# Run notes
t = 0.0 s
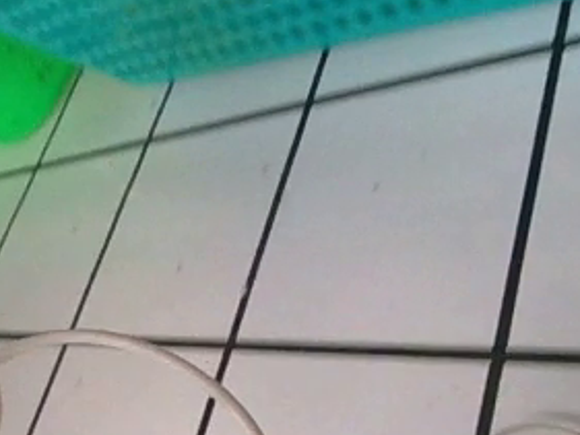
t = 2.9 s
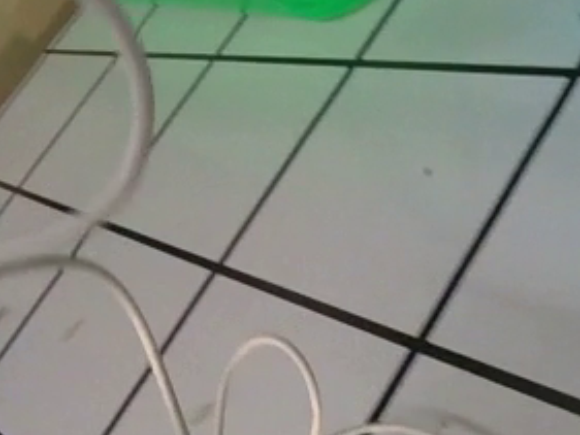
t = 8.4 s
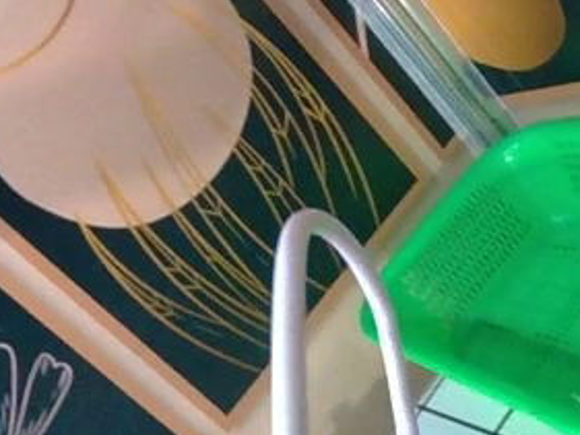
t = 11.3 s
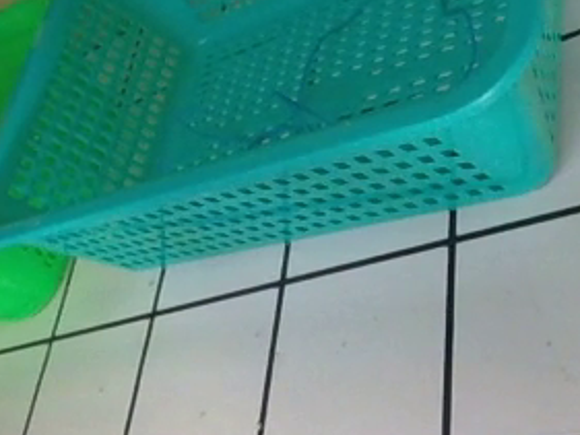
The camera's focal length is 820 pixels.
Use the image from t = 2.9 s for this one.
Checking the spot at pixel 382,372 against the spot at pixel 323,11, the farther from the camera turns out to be the spot at pixel 323,11.
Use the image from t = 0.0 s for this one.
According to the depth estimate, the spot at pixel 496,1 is 10.2 inches from the camera.
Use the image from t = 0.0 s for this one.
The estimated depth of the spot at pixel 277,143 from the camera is 12.4 inches.
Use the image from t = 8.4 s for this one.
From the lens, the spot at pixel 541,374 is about 26.3 inches away.
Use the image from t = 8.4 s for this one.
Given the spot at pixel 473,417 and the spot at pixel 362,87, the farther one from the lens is the spot at pixel 362,87.
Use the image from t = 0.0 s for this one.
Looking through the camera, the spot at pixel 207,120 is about 14.0 inches away.
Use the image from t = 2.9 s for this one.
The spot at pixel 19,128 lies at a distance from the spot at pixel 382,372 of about 13.9 inches.
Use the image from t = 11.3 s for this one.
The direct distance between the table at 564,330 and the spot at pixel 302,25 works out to 11.8 inches.
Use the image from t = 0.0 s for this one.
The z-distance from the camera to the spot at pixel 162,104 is 15.4 inches.
